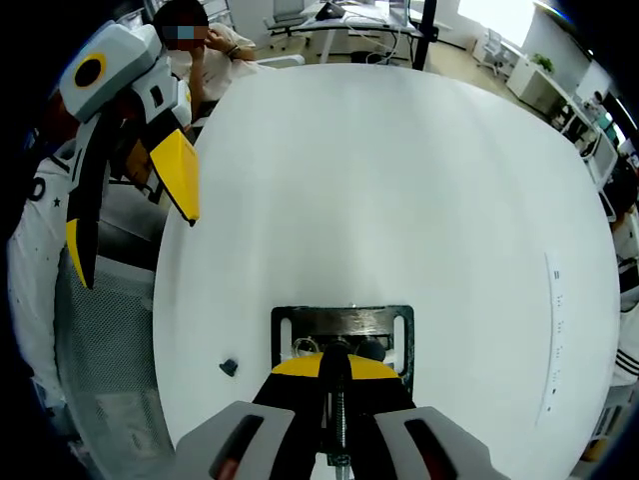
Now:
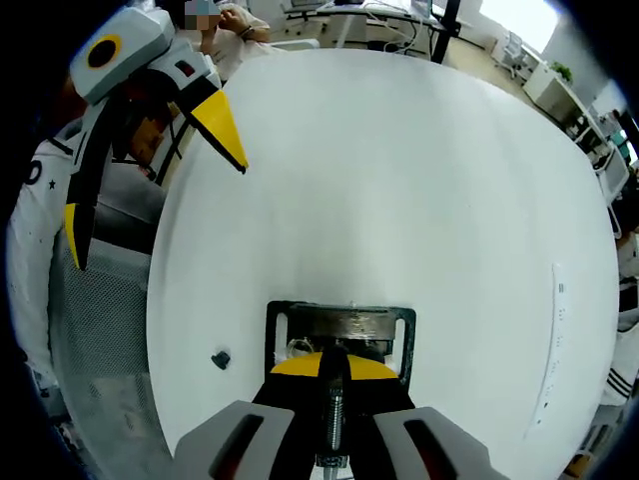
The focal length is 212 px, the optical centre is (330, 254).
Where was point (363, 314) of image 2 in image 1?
[362, 311]
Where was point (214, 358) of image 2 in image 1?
[222, 366]
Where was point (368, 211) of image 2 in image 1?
[361, 218]
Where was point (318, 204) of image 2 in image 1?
[313, 214]
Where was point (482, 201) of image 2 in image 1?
[469, 199]
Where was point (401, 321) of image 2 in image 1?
[400, 318]
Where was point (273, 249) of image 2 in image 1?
[273, 259]
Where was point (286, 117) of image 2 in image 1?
[277, 134]
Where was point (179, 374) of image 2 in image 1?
[187, 385]
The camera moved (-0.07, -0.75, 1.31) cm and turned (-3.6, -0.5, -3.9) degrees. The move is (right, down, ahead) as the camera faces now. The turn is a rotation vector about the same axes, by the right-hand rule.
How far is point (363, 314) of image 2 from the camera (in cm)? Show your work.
In image 1: (362, 311)
Lens distortion: small
Corrected for the turn = (362, 311) rotated by (3.6, 0.5, 3.9) degrees = (360, 299)
Shift in y = 299 - 314 = -15 px
Pixels from centre = 299 - 254 = 45 px
Depth = (focal length * move down - pixels from centre * move ahead) / shift = (212 * (-0.75) - 45 * 1.31) / (-15) = (-159 - 58.95) / (-15) = -217.95 / (-15) = 14.5 cm
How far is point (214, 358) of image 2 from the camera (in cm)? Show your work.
In image 1: (222, 366)
Lens distortion: too large to triangulate
Depth: about 16.9 cm
